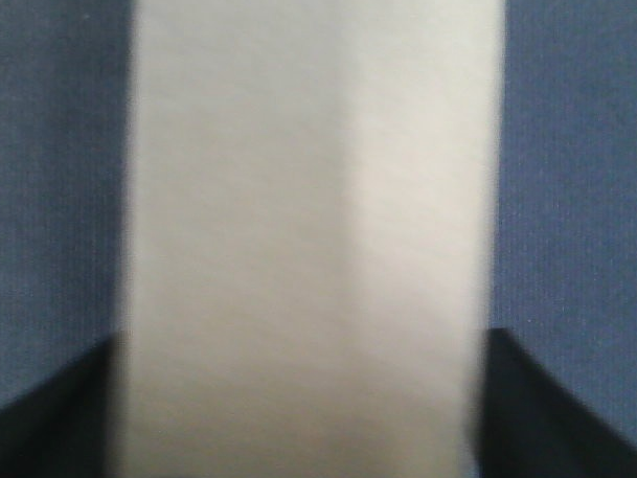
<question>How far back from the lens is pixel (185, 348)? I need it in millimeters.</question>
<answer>It's 81 millimeters away.</answer>
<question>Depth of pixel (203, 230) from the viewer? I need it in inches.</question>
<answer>About 3.2 inches from the camera.</answer>
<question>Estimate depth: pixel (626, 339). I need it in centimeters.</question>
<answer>Close to 23.6 centimeters.</answer>
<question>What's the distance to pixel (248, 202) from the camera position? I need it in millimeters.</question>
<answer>Approximately 81 millimeters.</answer>
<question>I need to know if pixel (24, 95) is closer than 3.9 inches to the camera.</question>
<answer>Nope</answer>
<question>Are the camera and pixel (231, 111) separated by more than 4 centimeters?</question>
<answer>Yep</answer>
